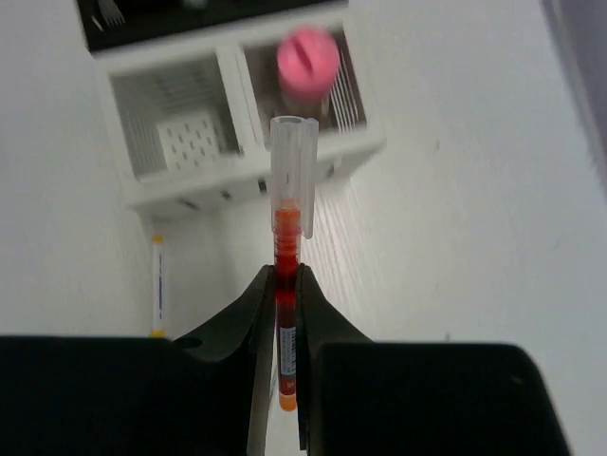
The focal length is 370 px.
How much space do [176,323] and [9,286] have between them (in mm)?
167

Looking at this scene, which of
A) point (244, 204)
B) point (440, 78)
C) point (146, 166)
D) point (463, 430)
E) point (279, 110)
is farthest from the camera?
point (440, 78)

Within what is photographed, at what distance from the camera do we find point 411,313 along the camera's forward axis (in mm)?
395

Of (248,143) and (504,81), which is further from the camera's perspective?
(504,81)

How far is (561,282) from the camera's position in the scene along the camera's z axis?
1.350ft

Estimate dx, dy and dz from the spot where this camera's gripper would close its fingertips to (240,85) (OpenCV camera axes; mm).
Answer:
(-38, -120, 109)

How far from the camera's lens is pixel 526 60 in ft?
1.377

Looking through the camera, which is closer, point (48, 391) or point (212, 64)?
point (48, 391)

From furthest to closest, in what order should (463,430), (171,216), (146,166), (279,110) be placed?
(171,216)
(279,110)
(146,166)
(463,430)

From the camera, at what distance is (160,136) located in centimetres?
35.8

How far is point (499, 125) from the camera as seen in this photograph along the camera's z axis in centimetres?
41.3

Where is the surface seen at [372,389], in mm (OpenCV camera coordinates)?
(6, 13, 31)

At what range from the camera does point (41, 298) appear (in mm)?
364

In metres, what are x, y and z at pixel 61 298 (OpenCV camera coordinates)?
(-0.241, 0.065, 0.365)

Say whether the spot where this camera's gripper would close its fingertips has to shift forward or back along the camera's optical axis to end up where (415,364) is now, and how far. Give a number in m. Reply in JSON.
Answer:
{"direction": "back", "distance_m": 0.117}

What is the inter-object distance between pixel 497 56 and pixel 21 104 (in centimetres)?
51.1

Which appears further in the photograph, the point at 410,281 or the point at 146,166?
the point at 410,281

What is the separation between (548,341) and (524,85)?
0.945ft

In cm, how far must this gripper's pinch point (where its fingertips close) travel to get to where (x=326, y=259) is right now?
24.2

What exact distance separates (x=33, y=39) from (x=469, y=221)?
493 millimetres

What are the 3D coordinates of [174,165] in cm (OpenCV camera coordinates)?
(-12.5, -6.6, 35.8)

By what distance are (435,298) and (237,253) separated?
216 millimetres

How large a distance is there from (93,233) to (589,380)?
21.90 inches

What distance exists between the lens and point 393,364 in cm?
3.3

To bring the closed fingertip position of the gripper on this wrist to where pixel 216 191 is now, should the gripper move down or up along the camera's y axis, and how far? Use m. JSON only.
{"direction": "up", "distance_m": 0.048}

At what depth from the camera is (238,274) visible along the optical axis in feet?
1.250

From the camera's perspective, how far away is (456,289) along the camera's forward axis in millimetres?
400
